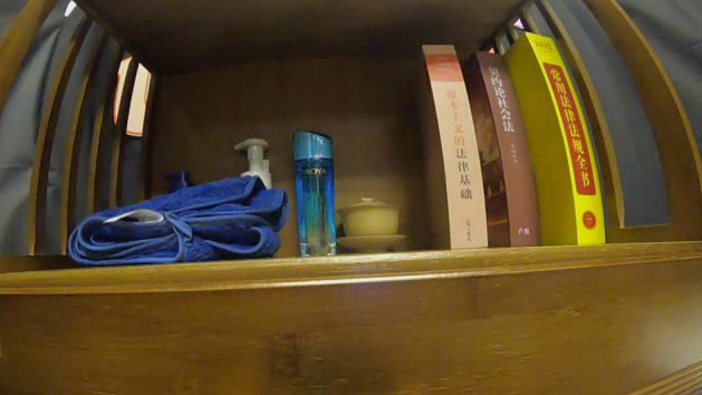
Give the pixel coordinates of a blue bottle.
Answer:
(314, 192)

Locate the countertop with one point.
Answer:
[548,257]

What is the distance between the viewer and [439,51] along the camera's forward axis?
0.43m

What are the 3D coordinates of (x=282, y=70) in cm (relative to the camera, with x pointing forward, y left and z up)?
(60.2, 11.1, 26.0)

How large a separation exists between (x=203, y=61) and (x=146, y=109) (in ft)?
0.46

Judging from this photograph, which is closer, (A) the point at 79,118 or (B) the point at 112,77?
(A) the point at 79,118

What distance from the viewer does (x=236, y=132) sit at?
57.9 centimetres

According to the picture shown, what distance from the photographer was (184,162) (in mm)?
564

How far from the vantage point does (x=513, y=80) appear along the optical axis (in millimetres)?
416

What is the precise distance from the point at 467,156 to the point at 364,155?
0.673 feet

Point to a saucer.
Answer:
(372, 242)

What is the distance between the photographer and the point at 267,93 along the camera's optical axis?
0.60 metres

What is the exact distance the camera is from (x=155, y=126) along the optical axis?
571 millimetres

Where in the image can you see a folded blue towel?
(180, 223)

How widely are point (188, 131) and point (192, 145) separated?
3.4 cm

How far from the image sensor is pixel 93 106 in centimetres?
38.7

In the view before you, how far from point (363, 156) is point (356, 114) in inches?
3.45

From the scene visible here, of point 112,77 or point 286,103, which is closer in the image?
point 112,77

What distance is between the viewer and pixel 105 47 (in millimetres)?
400

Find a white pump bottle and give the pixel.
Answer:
[257,161]

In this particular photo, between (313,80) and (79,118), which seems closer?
(79,118)

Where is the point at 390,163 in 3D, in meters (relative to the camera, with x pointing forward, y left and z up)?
(0.578, -0.062, 0.063)
